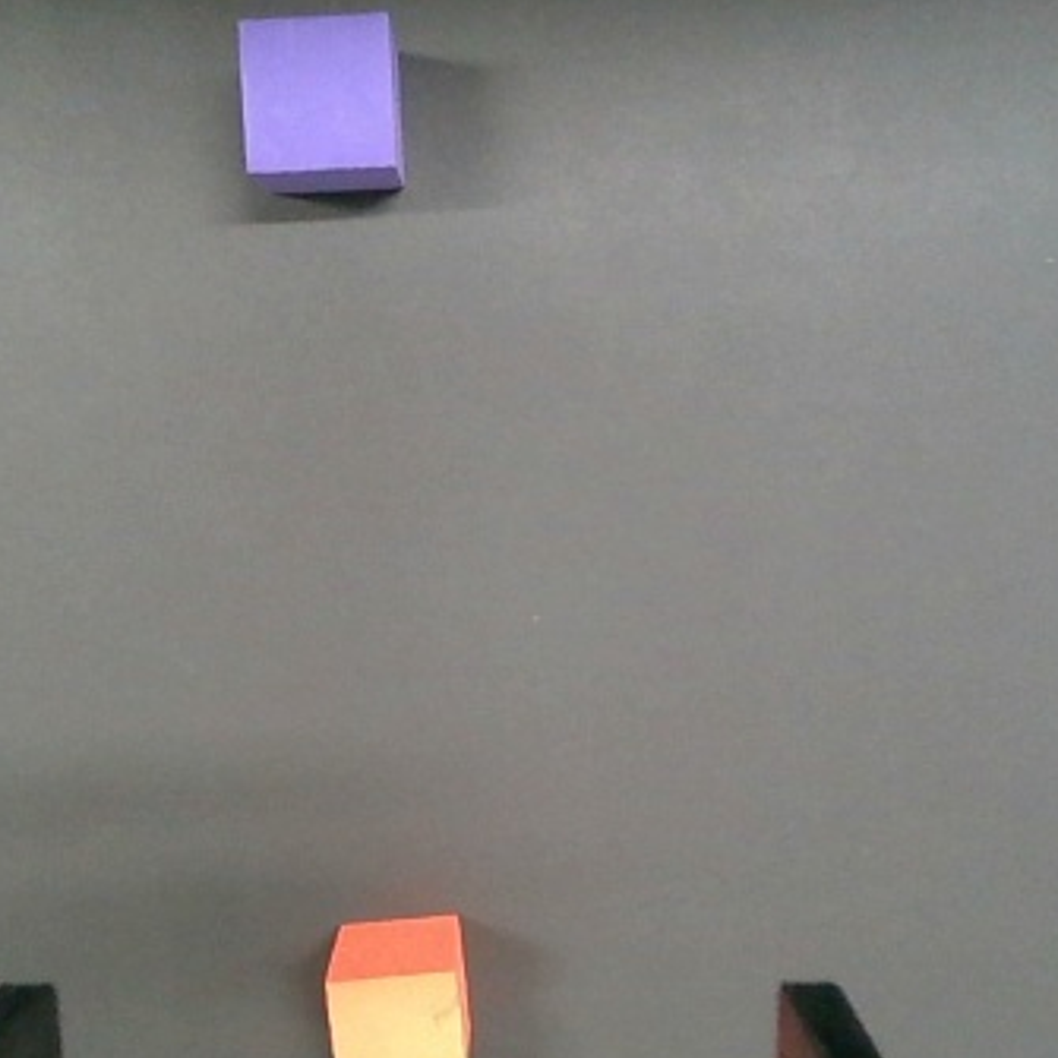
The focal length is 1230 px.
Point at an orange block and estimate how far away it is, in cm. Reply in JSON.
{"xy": [393, 971], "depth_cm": 56.4}
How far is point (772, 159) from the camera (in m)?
0.553
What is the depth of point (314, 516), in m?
0.581
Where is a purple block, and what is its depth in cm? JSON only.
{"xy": [323, 131], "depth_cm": 49.6}
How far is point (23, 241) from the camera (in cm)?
56.0
